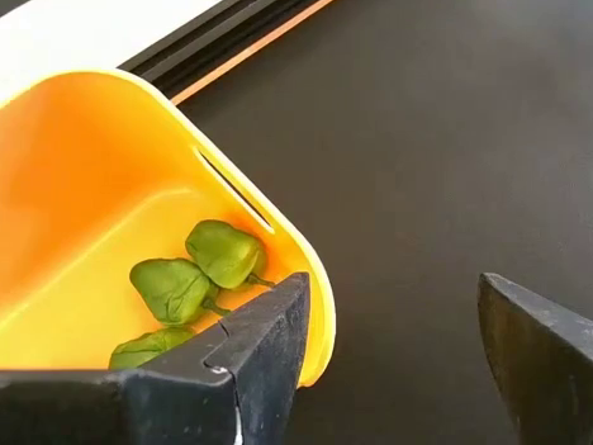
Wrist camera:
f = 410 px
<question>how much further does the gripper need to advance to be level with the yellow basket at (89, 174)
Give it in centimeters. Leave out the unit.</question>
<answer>8.7</answer>
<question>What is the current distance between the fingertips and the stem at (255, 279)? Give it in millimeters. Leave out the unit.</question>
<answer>102</answer>
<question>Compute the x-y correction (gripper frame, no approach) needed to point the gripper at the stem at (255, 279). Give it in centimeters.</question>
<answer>left: 5.9; down: 3.6</answer>
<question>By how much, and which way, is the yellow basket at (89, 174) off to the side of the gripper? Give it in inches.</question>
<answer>left: 5.3</answer>
